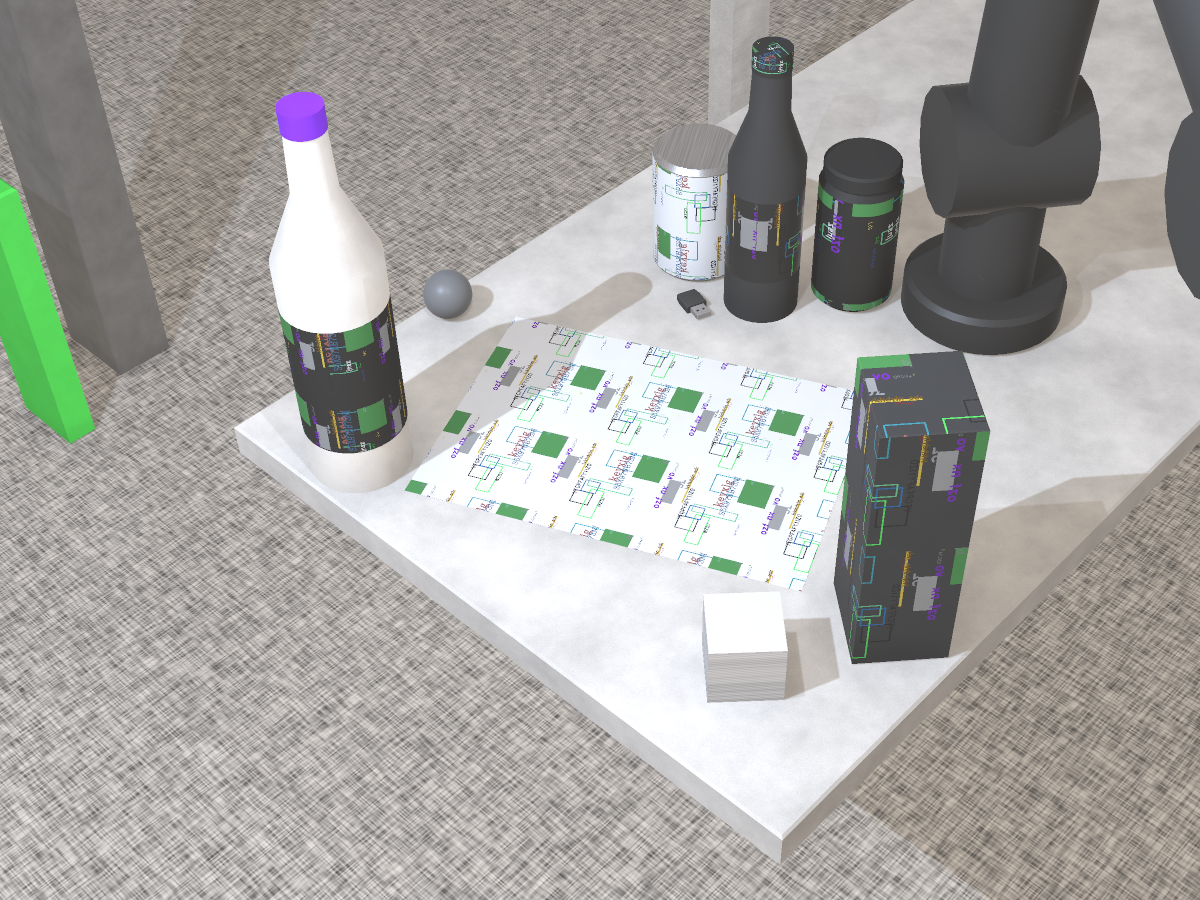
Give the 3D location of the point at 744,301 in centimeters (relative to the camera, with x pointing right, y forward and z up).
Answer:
(11.5, 131.1, 11.8)

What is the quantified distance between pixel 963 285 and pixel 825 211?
0.12m

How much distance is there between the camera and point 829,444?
3.992 feet

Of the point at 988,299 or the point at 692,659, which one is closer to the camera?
the point at 692,659

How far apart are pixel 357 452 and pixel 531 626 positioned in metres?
0.18

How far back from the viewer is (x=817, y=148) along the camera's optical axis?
1499mm

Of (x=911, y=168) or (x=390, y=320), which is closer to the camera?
(x=390, y=320)

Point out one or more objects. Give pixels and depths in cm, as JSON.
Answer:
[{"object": "bottle", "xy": [765, 193], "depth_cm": 123.5}, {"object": "ball", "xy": [447, 294], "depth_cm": 130.7}]

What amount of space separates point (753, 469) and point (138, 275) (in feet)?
5.00

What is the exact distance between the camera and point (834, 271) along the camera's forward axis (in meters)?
1.30

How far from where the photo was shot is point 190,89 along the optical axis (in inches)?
123.54

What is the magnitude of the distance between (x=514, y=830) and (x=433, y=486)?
843mm

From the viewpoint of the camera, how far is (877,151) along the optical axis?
4.147ft

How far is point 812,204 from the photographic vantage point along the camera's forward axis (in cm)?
143.6

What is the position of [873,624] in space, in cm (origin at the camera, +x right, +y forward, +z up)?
(17.3, 104.1, -11.0)

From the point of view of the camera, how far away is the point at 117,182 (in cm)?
235.7

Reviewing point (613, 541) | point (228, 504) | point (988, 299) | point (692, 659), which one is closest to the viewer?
point (692, 659)

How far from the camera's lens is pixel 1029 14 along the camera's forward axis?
109.1 centimetres
